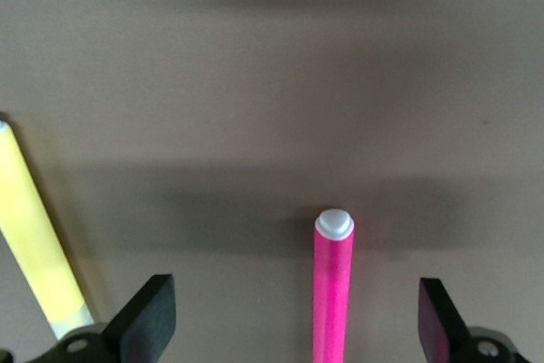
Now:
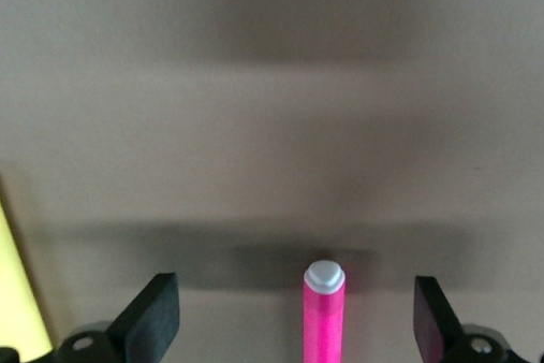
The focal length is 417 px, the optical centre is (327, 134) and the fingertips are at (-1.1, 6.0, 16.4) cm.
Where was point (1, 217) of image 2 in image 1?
[24, 168]
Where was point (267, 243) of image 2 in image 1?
[280, 191]
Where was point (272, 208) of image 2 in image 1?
[284, 159]
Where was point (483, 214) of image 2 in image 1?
[489, 168]
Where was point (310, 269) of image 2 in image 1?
[321, 216]
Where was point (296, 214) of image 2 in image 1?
[308, 164]
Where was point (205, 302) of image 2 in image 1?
[220, 250]
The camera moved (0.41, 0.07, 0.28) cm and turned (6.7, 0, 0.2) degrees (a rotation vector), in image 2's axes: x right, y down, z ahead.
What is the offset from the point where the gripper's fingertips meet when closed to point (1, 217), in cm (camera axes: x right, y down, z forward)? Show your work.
In image 1: (24, 168)
Lens distortion: small
Without the rotation = (24, 168) rotated by (-6.7, 0, -0.2) degrees = (19, 219)
Shift in x = 19 - 1 = 18 px
Pixels from centre = 19 - 327 = -308 px
Depth = (focal length · move right - pixels from centre · move ahead) / shift = (417 · 0.41 - (-308) · 0.28) / 18 = (170.97 - (-86.24)) / 18 = 257.21 / 18 = 14.3 cm
Right of the camera = (x - centre x) · depth / focal length = (1 - 327) · 14.3 / 417 = -11.2 cm
Down from the camera = (y - centre y) · depth / focal length = (217 - 134) · 14.3 / 417 = 2.8 cm
From the fingertips = (right, down, depth) - fingertips = (-11.2, 2.8, 14.3) - (-1.1, 6.0, 16.4) = (-10.1, -3.2, -2.1) cm
Would closing now pinch that exact spot? no
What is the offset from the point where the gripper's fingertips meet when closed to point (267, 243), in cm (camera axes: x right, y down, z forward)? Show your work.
In image 1: (280, 191)
Lens distortion: small
Without the rotation = (280, 191) rotated by (-6.7, 0, -0.2) degrees = (279, 242)
Shift in x = 279 - 267 = 12 px
Pixels from centre = 279 - 327 = -48 px
Depth = (focal length · move right - pixels from centre · move ahead) / shift = (417 · 0.41 - (-48) · 0.28) / 12 = (170.97 - (-13.44)) / 12 = 184.41 / 12 = 15.4 cm
Right of the camera = (x - centre x) · depth / focal length = (267 - 327) · 15.4 / 417 = -2.2 cm
Down from the camera = (y - centre y) · depth / focal length = (243 - 134) · 15.4 / 417 = 4.0 cm
From the fingertips = (right, down, depth) - fingertips = (-2.2, 4.0, 15.4) - (-1.1, 6.0, 16.4) = (-1.1, -2.0, -1.0) cm
Would closing now pinch that exact spot? no
